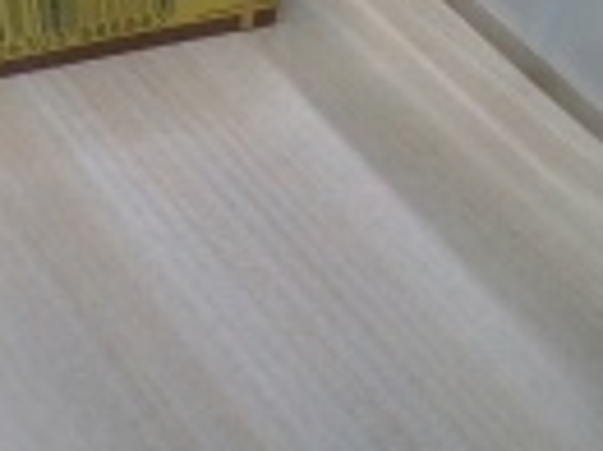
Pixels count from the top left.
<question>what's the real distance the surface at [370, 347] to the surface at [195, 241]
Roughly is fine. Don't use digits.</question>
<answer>three centimetres</answer>
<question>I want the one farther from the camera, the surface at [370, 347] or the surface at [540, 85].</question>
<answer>the surface at [540, 85]</answer>
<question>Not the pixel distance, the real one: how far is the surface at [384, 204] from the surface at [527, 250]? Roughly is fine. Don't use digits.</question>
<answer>two centimetres</answer>
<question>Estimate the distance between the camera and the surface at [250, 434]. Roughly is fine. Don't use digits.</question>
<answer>thirteen centimetres</answer>
